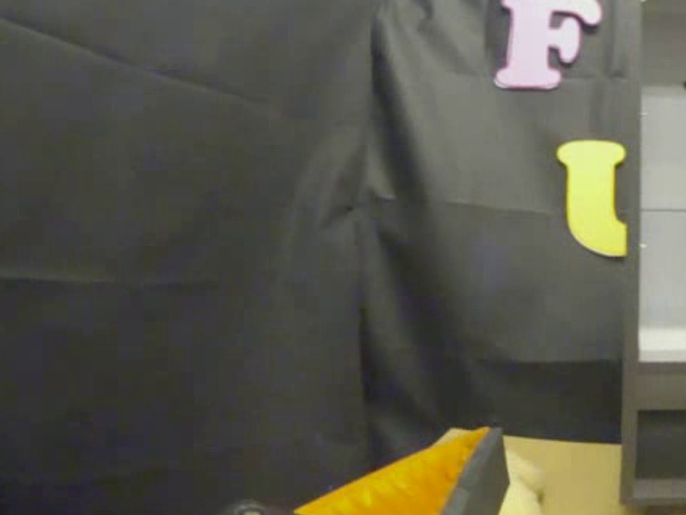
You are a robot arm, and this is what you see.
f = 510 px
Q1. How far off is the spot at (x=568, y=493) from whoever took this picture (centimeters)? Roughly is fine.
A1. 67 centimeters

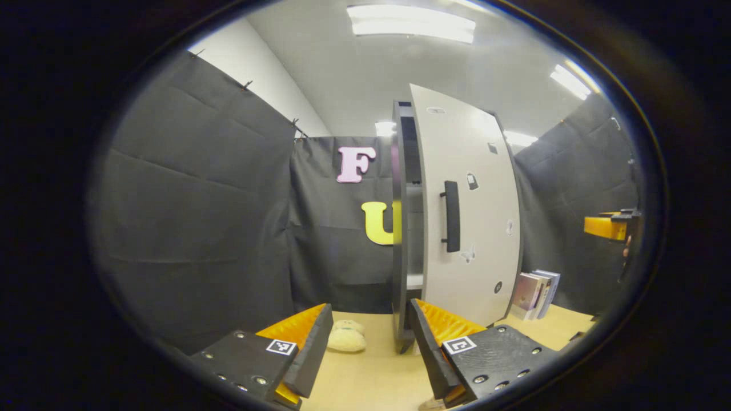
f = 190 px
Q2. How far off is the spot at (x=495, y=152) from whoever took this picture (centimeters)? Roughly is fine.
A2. 41 centimeters

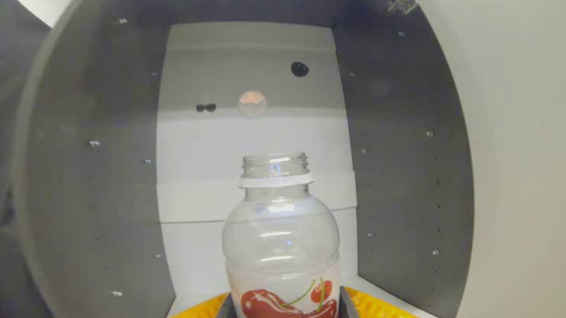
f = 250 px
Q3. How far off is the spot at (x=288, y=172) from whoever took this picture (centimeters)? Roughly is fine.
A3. 12 centimeters

